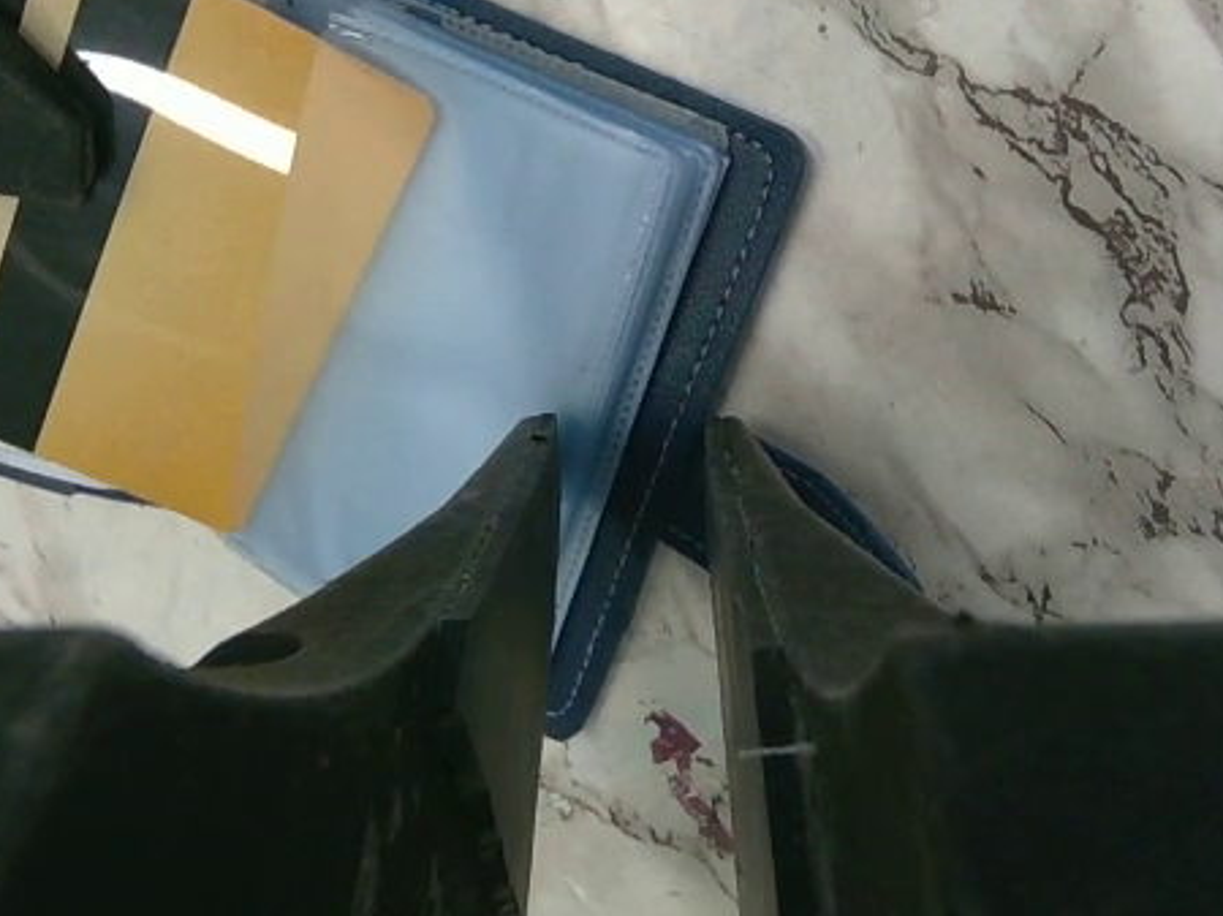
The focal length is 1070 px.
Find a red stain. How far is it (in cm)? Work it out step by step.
Location: (672, 748)
Opposite edges: (661, 711), (713, 848)
Size in the image = √((713 - 661)² + (848 - 711)²) = 147 px
Physical size ≈ 2.4 cm
Distance = focal length × physical size / size in the image = 1070 × 2.4 / 147 = 17.5 cm
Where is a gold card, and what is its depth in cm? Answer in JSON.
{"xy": [137, 335], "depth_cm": 15.8}
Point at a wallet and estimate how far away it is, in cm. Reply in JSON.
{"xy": [572, 265], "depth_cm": 14.7}
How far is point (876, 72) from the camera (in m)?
0.135
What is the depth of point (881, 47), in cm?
13.4
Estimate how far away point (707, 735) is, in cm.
16.4
